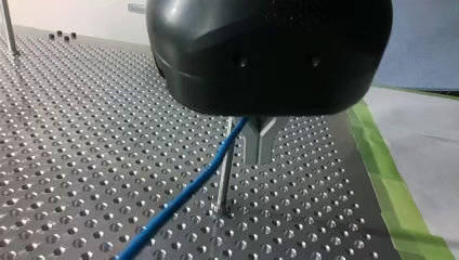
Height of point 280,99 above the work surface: 17.1 cm.
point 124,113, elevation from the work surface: 0.0 cm.
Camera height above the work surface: 20.3 cm.
